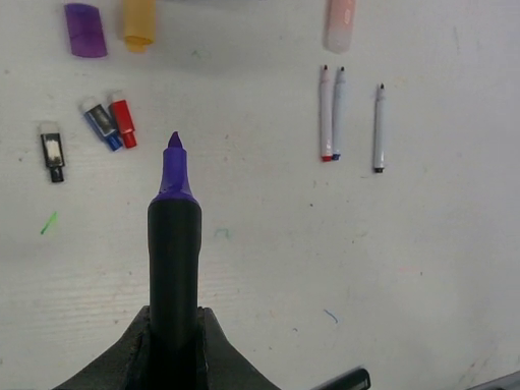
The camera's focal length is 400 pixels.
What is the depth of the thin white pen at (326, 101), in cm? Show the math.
Real size ≈ 8.8 cm
Endpoints: (326, 65), (326, 161)
Size in the image = 161 − 65 = 96 px
Distance from the camera = focal length × real size ÷ size in the image = 400 × 8.8 ÷ 96 = 36.7 cm
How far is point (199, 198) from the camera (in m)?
0.333
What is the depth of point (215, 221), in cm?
34.1
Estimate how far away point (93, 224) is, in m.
0.300
